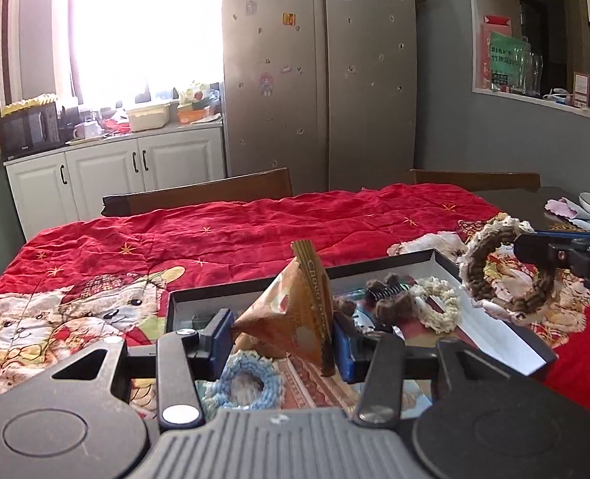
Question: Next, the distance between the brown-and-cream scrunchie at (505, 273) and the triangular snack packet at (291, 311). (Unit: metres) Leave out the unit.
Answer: 0.405

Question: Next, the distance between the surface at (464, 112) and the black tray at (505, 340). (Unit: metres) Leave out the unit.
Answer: 1.291

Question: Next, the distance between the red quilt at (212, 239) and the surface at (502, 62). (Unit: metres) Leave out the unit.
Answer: 1.254

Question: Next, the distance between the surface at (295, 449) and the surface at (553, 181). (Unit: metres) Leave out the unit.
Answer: 1.231

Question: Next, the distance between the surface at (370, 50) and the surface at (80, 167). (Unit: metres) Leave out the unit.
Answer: 1.606

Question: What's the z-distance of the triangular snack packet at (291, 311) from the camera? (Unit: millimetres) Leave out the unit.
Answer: 135

